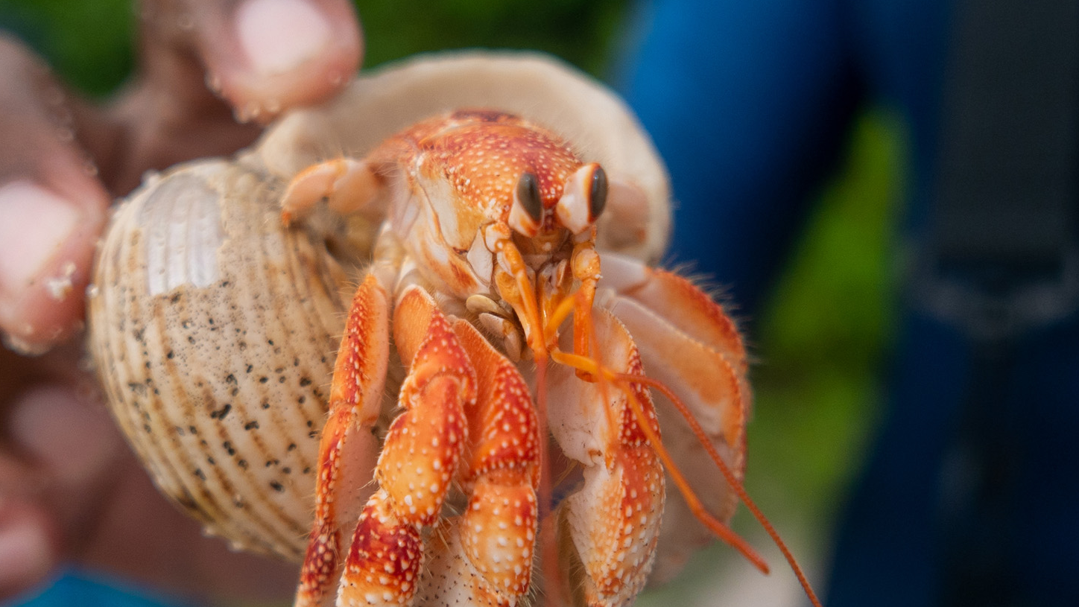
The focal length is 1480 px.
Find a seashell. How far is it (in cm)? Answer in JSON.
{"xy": [286, 292], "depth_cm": 13.8}
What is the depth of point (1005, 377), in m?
0.183
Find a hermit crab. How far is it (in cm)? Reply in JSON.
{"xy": [431, 362], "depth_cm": 12.4}
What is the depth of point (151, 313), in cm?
13.6
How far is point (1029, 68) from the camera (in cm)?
17.8
